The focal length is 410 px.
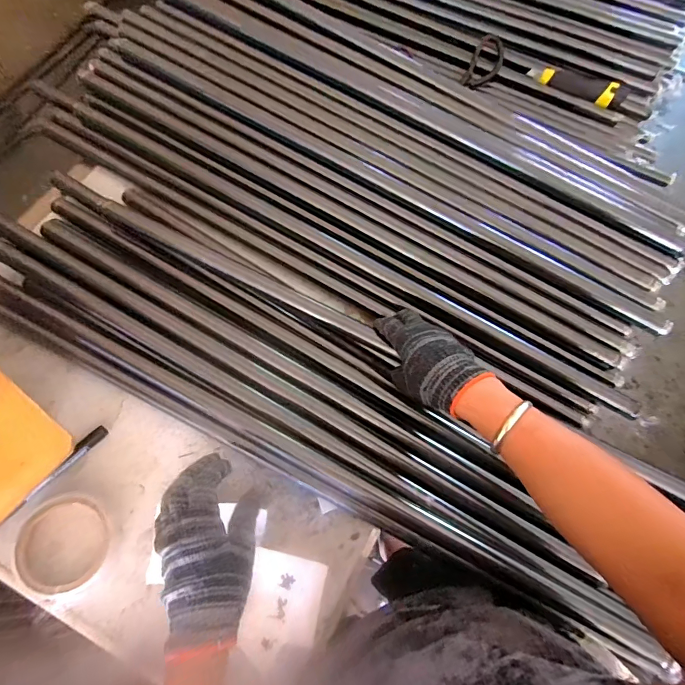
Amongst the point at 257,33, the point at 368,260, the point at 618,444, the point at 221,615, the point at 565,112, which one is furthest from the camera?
the point at 618,444

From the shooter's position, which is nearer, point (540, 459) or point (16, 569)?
point (540, 459)

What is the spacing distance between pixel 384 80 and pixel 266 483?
593 mm

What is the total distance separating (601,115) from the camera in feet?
2.231

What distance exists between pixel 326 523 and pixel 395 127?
0.539 meters

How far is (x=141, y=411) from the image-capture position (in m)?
0.479

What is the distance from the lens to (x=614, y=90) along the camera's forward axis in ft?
2.149

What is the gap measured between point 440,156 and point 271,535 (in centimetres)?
53.5

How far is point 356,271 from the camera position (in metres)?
0.553

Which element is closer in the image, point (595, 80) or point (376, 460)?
point (376, 460)

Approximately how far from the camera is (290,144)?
596mm

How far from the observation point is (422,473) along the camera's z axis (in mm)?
454

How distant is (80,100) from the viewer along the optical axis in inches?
22.82

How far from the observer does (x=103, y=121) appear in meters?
0.575

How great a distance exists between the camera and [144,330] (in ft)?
1.569

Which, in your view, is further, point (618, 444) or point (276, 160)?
point (618, 444)

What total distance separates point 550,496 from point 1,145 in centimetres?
185.1

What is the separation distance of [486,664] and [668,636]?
0.129 m

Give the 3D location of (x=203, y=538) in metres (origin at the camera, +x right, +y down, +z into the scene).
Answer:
(-0.114, 0.161, 0.335)

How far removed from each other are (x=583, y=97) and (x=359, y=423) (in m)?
0.663

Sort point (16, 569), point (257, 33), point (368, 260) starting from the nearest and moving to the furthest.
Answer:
point (16, 569) → point (368, 260) → point (257, 33)

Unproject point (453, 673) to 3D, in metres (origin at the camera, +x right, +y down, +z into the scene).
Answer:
(0.072, 0.216, 0.266)

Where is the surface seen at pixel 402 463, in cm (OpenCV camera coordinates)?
(6.6, 13.5, 45.5)
